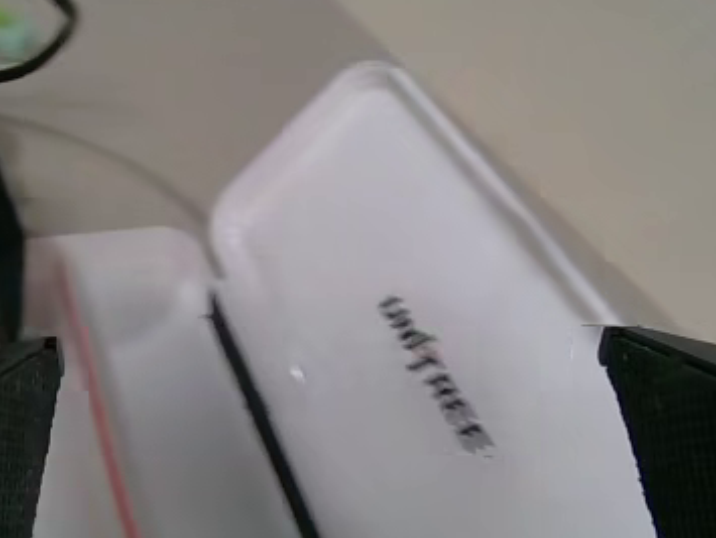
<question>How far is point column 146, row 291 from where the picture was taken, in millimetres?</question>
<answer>282 millimetres</answer>
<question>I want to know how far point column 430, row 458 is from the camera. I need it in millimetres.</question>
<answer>234 millimetres</answer>
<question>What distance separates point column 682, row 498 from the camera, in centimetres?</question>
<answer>8.6 centimetres</answer>
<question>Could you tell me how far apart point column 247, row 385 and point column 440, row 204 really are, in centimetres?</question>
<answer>8.6 centimetres</answer>
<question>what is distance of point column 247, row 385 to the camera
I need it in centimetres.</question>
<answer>26.1 centimetres</answer>
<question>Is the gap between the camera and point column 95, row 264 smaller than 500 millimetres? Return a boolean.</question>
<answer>true</answer>
